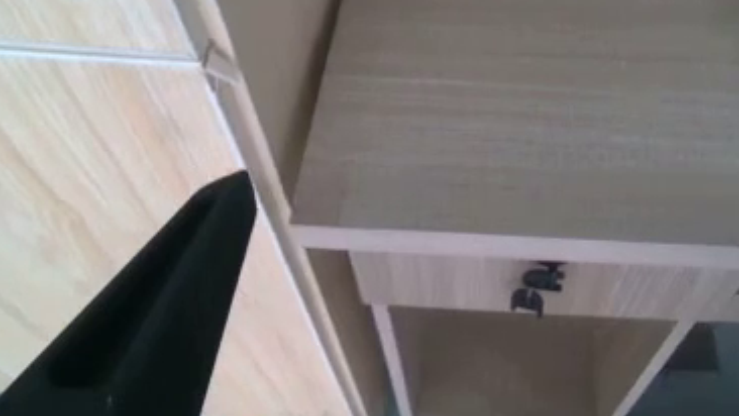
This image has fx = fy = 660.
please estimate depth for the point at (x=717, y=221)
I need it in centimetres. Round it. Estimated at 41 cm.
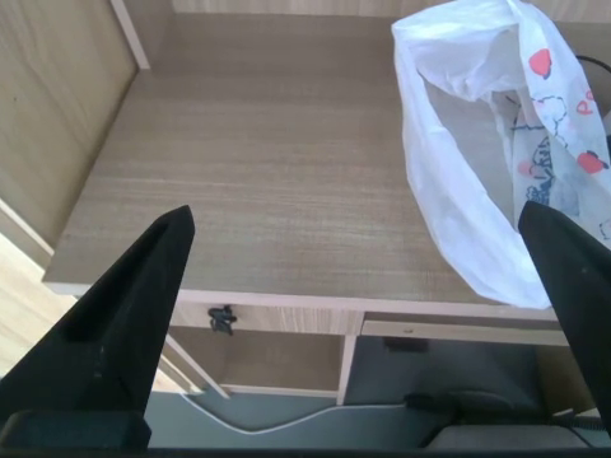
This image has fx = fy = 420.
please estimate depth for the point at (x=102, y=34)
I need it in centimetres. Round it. Estimated at 52 cm.
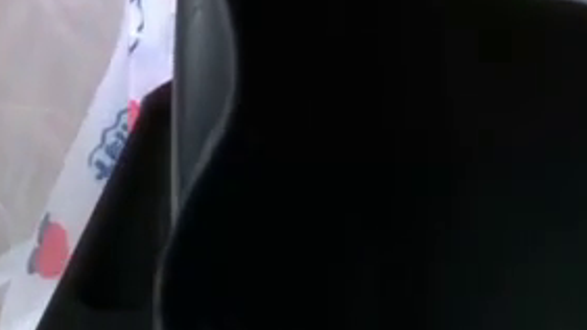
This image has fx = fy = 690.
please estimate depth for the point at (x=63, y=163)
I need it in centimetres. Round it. Estimated at 31 cm.
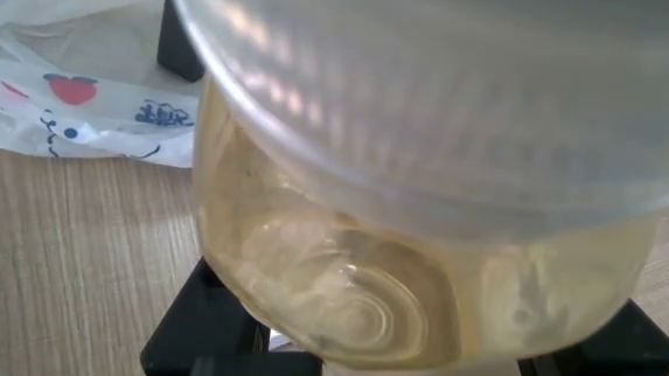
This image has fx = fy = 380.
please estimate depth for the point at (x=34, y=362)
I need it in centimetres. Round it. Estimated at 19 cm.
